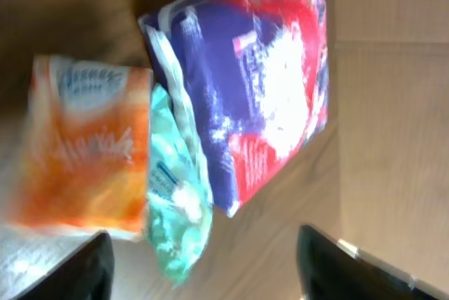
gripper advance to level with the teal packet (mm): 86
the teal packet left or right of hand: left
